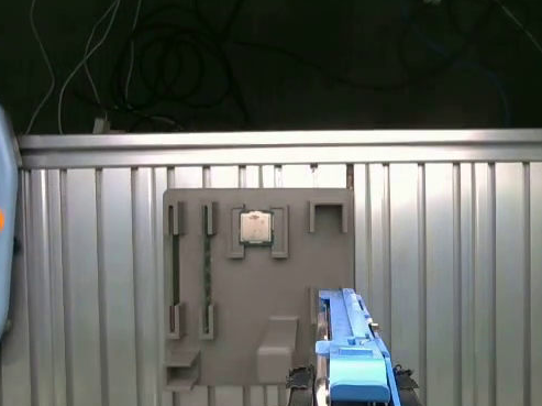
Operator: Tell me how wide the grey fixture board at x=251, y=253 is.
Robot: For the grey fixture board at x=251, y=253, the width is 6.4 in.
